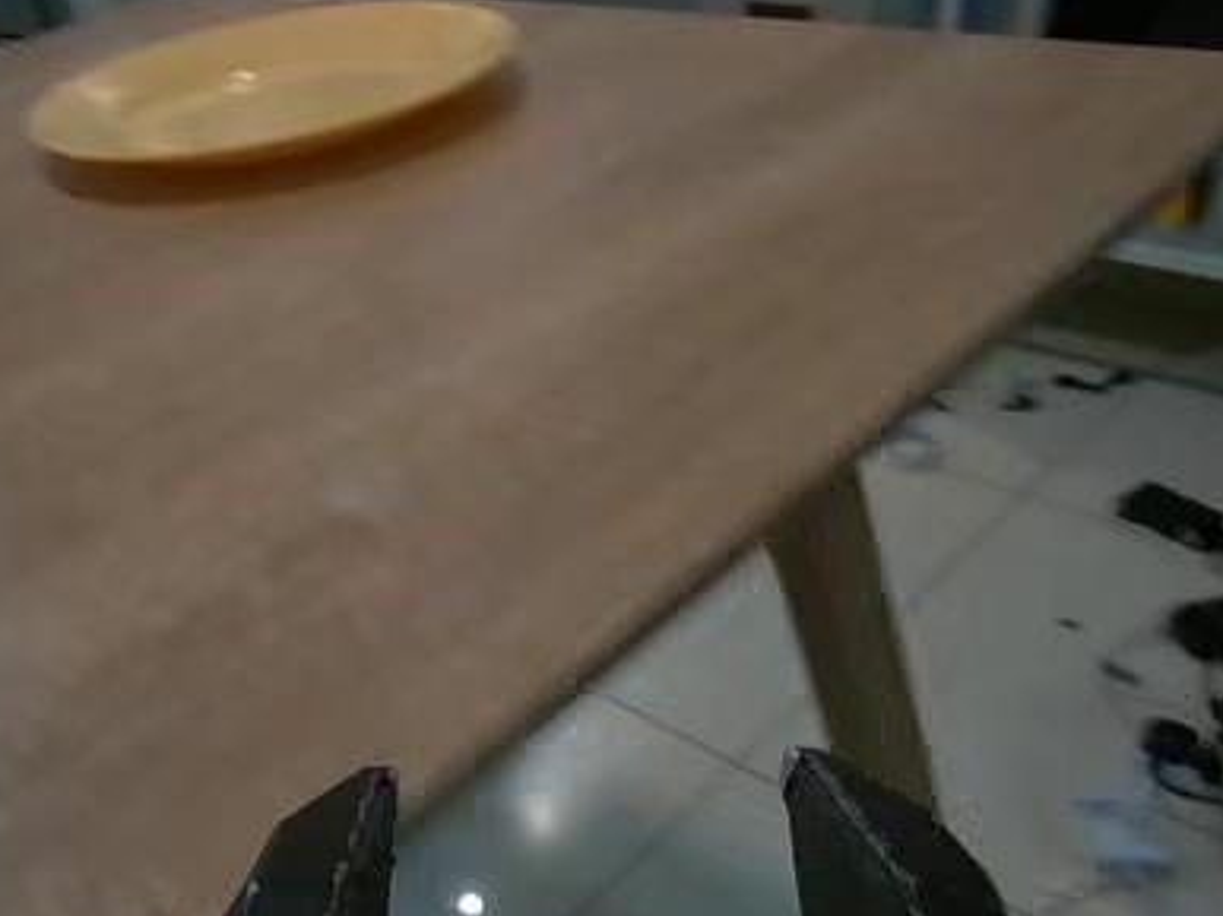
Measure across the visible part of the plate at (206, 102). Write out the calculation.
Physical size: about 19.0 cm
Edge pixels: (30, 138), (517, 40)
Apparent size = sqrt((517 - 30)^2 + (138 - 40)^2) = 497 px
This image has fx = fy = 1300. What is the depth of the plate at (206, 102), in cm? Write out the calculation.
Distance from the camera = focal length * physical size / apparent size = 1300 * 19.0 / 497 = 49.7 cm
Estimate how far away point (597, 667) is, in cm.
21.7
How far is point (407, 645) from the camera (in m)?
0.226
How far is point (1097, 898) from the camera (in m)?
1.021
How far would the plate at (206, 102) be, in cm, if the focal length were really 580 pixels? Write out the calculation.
Distance from the camera = focal length * physical size / apparent size = 580 * 19.0 / 497 = 22.2 cm
